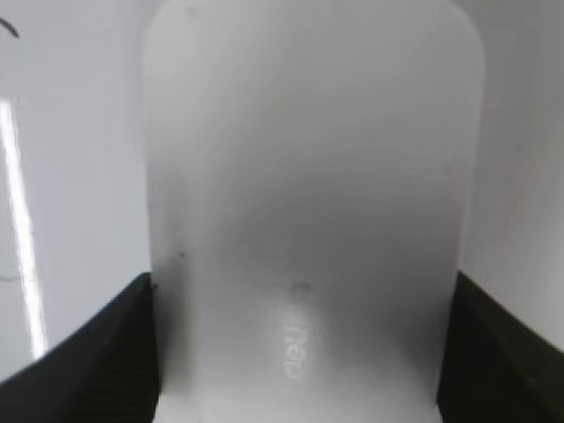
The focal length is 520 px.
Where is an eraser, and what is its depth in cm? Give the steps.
Position in the image: (310, 151)
Edges: (150, 223), (460, 223)
Apparent size = 460 - 150 = 310 px
Actual size ≈ 5.9 cm
Distance from the camera = focal length × actual size / apparent size = 520 × 5.9 / 310 = 9.9 cm
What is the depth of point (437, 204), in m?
0.097
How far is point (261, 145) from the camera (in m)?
0.093
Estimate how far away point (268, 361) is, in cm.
10.7
